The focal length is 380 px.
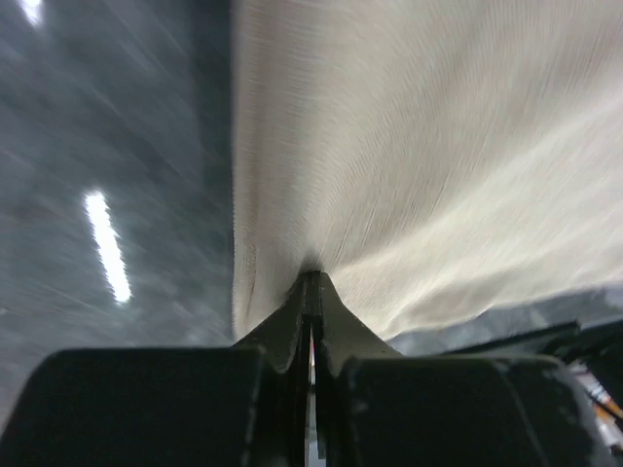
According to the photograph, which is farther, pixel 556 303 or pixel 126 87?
pixel 556 303

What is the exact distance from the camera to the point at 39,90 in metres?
0.076

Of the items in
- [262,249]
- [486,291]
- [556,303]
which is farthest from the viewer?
[556,303]

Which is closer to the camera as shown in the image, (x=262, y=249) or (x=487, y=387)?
(x=487, y=387)

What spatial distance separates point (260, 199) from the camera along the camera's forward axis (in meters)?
0.113

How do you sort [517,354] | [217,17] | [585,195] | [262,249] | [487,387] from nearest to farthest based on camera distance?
[487,387] → [217,17] → [262,249] → [585,195] → [517,354]

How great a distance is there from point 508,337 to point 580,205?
0.170m

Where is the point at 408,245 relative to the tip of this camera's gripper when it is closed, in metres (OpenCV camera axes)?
(0.038, -0.014, 0.001)

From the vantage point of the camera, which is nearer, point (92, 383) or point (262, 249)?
point (92, 383)

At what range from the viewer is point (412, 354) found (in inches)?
10.45

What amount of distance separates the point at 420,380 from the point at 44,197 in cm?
10.0

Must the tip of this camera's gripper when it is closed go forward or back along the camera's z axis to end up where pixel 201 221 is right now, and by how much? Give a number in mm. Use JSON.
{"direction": "back", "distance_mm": 35}

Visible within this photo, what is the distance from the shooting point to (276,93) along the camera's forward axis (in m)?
0.091

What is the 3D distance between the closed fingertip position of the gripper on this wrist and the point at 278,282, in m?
0.014

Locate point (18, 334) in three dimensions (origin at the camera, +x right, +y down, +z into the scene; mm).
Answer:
(-101, 33, 127)

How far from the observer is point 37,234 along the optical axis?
10.0 centimetres

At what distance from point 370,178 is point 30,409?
0.102 meters

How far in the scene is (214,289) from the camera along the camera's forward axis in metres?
0.141

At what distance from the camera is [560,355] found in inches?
14.94

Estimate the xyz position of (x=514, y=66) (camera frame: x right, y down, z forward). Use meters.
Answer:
(0.054, -0.046, 0.104)

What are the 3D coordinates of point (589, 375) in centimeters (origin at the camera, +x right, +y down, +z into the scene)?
(29.1, 14.9, 40.3)

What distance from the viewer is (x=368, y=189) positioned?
0.122 m

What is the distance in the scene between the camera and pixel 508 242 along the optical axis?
17.3cm

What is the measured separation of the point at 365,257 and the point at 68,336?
11.2 cm

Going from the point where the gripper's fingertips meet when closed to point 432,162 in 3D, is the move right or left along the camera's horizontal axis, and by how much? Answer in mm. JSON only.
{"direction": "right", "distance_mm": 39}

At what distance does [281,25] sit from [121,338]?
127 millimetres
